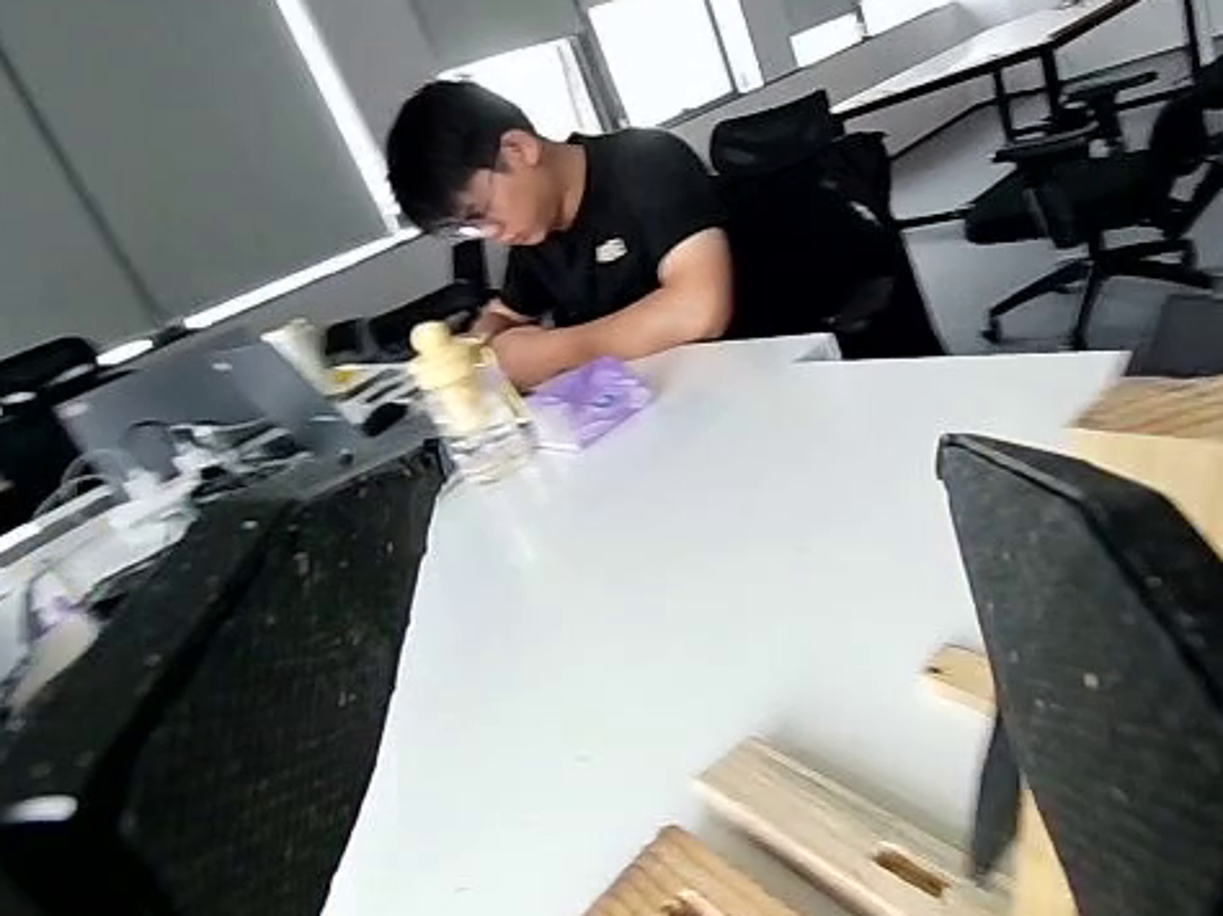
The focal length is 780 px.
width across the purple box: 86 mm
the bottle at (481, 421) width (real): 89 mm
straight-line distance the purple box at (597, 396) to the bottle at (481, 421): 131 mm
the bottle at (481, 421) longest dimension: 180 mm
approx. length of the purple box: 131 mm
